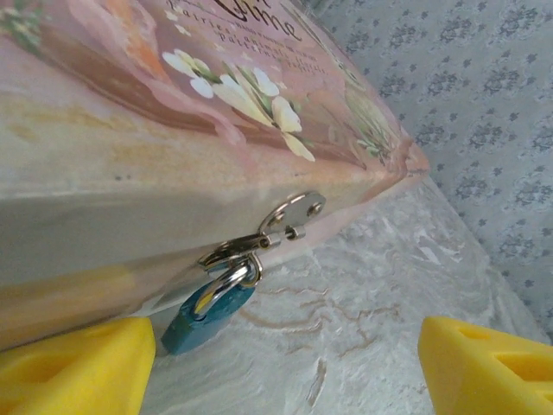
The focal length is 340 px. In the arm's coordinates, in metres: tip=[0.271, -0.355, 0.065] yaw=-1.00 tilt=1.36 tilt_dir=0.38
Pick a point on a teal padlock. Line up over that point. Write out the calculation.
Teal padlock: pixel (207, 316)
Spot straight below the gripper: (195, 387)
Offset right in the image ≈ -0.015 m, after correcting for the viewing angle (in raw pixels, the point is right of the landing spot)
Offset up in the image ≈ 0.008 m
Image right, in the arm's axes = (cos(yaw), sin(yaw)) = (cos(-1.00), sin(-1.00)) = (0.540, -0.841)
Image up, in the arm's axes = (-sin(yaw), cos(yaw)) = (0.841, 0.540)
Move = offset right × image right + offset up × image up = -0.015 × (0.540, -0.841) + 0.008 × (0.841, 0.540) = (-0.001, 0.017) m
Goal = tip + move = (0.271, -0.355) + (-0.001, 0.017) = (0.270, -0.338) m
Distance to move = √((-0.001)² + 0.017²) = 0.017 m
Already lined up (within 0.02 m)? 0.017 < 0.02, so yes
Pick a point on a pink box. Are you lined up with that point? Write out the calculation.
Pink box: pixel (173, 104)
Spot straight below the gripper: (195, 387)
Offset right in the image ≈ -0.055 m
Offset up in the image ≈ 0.008 m
Image right, in the arm's axes = (cos(yaw), sin(yaw)) = (cos(-1.00), sin(-1.00)) = (0.540, -0.841)
Image up, in the arm's axes = (-sin(yaw), cos(yaw)) = (0.841, 0.540)
Move = offset right × image right + offset up × image up = -0.055 × (0.540, -0.841) + 0.008 × (0.841, 0.540) = (-0.023, 0.051) m
Goal = tip + move = (0.271, -0.355) + (-0.023, 0.051) = (0.248, -0.304) m
Distance to move = √((-0.023)² + 0.051²) = 0.056 m
Lined up (within 0.02 m)? 0.056 ≥ 0.02, so no
